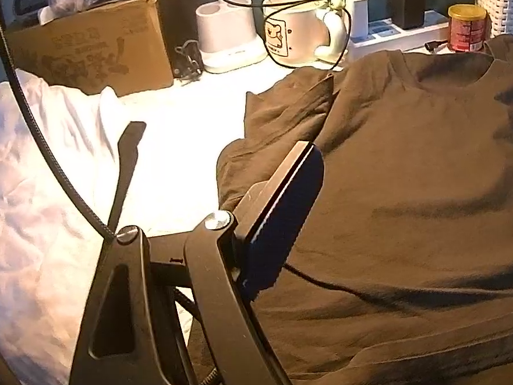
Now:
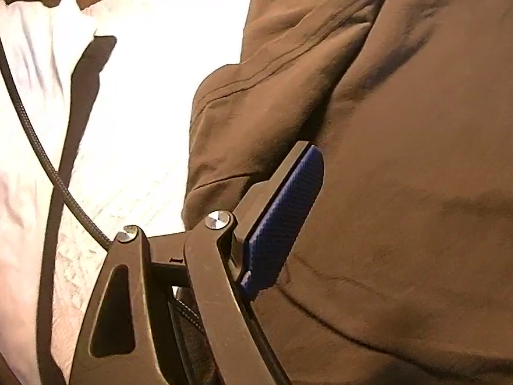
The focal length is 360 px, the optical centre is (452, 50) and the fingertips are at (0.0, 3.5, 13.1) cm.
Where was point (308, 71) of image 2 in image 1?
[290, 141]
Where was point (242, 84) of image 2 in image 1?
[249, 150]
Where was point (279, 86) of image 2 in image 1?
[273, 150]
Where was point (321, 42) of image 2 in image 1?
[296, 126]
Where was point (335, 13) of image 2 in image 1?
[303, 107]
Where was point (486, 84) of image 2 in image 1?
[403, 145]
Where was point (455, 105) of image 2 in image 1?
[382, 158]
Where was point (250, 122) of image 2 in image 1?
[258, 169]
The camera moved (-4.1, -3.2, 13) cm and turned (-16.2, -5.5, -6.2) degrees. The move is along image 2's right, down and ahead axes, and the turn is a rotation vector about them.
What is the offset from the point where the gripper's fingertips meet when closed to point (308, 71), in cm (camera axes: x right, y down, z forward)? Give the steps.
In image 1: (290, 141)
Lens distortion: too large to triangulate
Depth ≈ 19.7 cm
Right of the camera ≈ -8.4 cm
Down from the camera ≈ 1.2 cm
Offset = (right, down, depth) - fingertips = (-8.4, 1.2, 19.7) - (0.0, 3.5, 13.1) = (-8.4, -2.3, 6.6) cm
Would the fingertips close on that exact spot? no
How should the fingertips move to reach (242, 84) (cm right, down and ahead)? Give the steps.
In image 1: (249, 150)
Lens distortion: too large to triangulate
Depth ≈ 18.0 cm
Right of the camera ≈ -12.1 cm
Down from the camera ≈ 1.9 cm
Offset = (right, down, depth) - fingertips = (-12.1, 1.9, 18.0) - (0.0, 3.5, 13.1) = (-12.1, -1.6, 4.9) cm
Would the fingertips close on that exact spot? no
